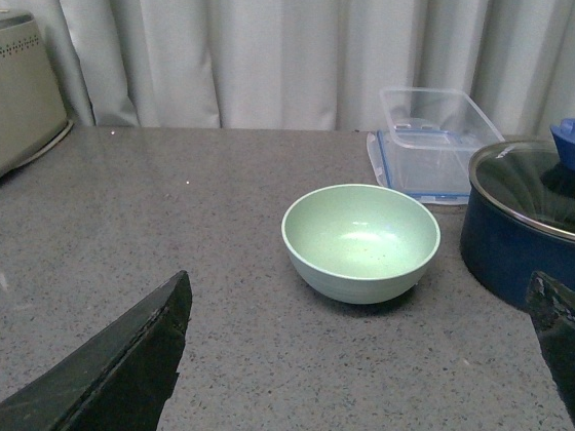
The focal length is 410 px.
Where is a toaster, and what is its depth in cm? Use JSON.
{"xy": [28, 120], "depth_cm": 58.0}
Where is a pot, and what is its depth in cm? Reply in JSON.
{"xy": [530, 223], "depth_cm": 31.1}
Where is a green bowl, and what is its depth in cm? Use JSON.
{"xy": [361, 241], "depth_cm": 41.7}
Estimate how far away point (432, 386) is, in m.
0.29
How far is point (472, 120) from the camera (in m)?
0.62
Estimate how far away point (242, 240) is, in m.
0.44
